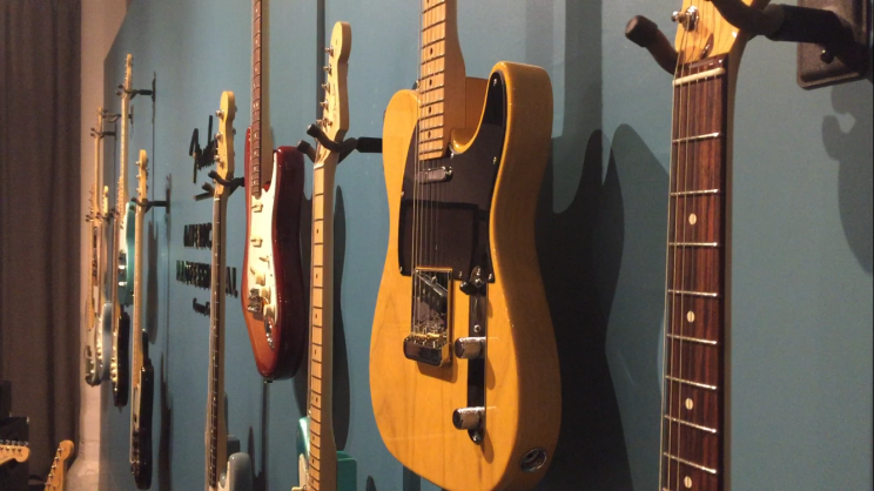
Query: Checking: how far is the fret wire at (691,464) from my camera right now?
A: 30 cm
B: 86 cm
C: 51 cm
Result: B: 86 cm
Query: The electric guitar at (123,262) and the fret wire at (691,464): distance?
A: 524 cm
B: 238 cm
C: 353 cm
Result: B: 238 cm
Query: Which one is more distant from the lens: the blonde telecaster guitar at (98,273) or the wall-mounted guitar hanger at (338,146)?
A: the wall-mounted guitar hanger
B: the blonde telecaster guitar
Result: B: the blonde telecaster guitar
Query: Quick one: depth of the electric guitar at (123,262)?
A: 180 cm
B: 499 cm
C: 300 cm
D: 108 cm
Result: C: 300 cm
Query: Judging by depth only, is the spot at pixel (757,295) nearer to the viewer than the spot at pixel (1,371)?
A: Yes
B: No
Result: A: Yes
